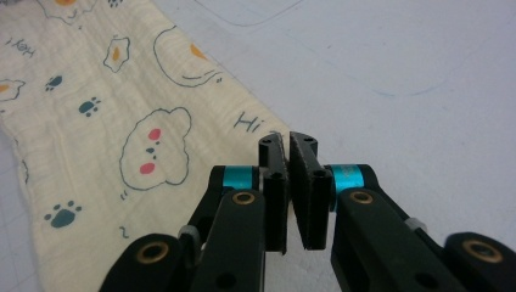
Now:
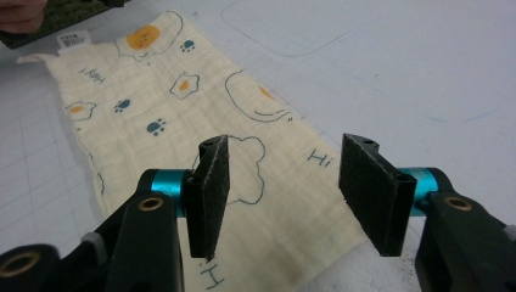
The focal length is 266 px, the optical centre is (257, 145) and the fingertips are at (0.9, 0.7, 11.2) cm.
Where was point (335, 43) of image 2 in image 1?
[288, 9]
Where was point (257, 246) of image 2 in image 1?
[176, 228]
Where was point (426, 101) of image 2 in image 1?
[376, 75]
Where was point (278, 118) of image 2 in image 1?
[206, 81]
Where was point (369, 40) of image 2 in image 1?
[325, 7]
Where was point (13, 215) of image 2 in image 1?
out of view
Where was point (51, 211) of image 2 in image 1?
out of view
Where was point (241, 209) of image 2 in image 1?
[165, 191]
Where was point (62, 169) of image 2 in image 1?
out of view
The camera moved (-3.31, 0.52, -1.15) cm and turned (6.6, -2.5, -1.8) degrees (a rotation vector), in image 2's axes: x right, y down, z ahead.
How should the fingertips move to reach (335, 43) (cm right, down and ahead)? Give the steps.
In image 1: (288, 9)
Lens distortion: small
Corrected for the turn = (288, 9) rotated by (-6.6, 2.5, 1.8) degrees = (302, 46)
Parallax in x = 302 - 335 = -33 px
Pixels from centre = 302 - 257 = 45 px
Depth = (focal length * move right - pixels from centre * move ahead) / parallax = (266 * (-3.31) - 45 * (-1.15)) / (-33) = (-880.46 - (-51.75)) / (-33) = -828.71 / (-33) = 25.1 cm
Right of the camera ≈ 7.4 cm
Down from the camera ≈ -9.8 cm
From the fingertips = (right, down, depth) - fingertips = (7.4, -9.8, 25.1) - (0.9, 0.7, 11.2) = (6.5, -10.5, 13.9) cm
Between the fingers? no
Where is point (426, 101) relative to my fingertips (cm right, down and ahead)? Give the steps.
In image 1: (376, 75)
Lens distortion: small
Corrected for the turn = (376, 75) rotated by (-6.6, 2.5, 1.8) degrees = (389, 110)
Parallax in x = 389 - 426 = -37 px
Pixels from centre = 389 - 257 = 132 px
Depth = (focal length * move right - pixels from centre * move ahead) / parallax = (266 * (-3.31) - 132 * (-1.15)) / (-37) = (-880.46 - (-151.8)) / (-37) = -728.66 / (-37) = 19.7 cm
Right of the camera ≈ 12.7 cm
Down from the camera ≈ -3.3 cm
From the fingertips = (right, down, depth) - fingertips = (12.7, -3.3, 19.7) - (0.9, 0.7, 11.2) = (11.8, -4.0, 8.5) cm
Between the fingers? no
